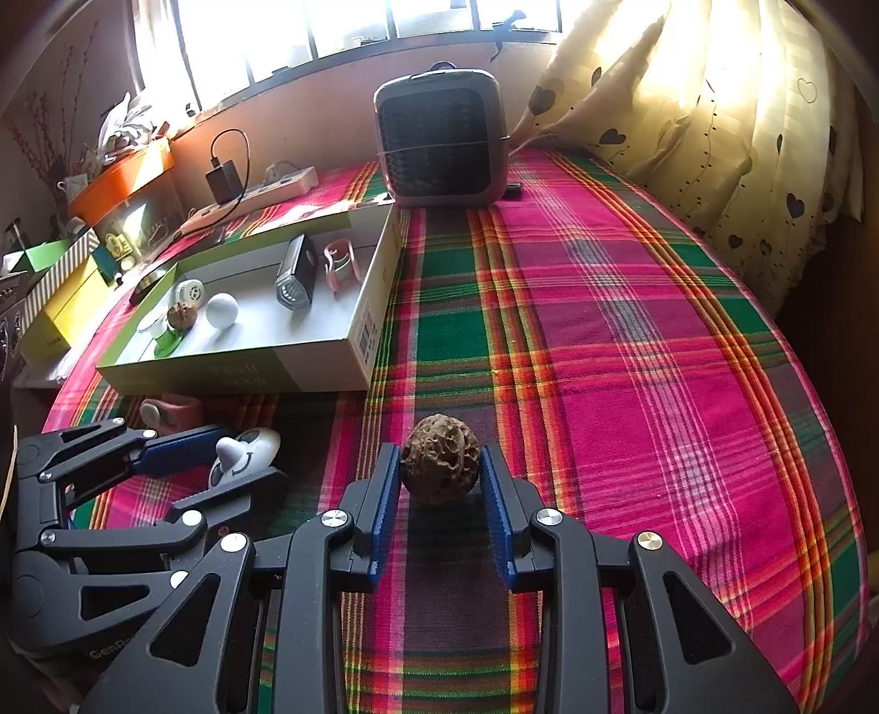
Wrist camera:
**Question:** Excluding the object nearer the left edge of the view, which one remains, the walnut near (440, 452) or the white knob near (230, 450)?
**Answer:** the walnut

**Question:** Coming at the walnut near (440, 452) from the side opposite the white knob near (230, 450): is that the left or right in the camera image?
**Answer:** right

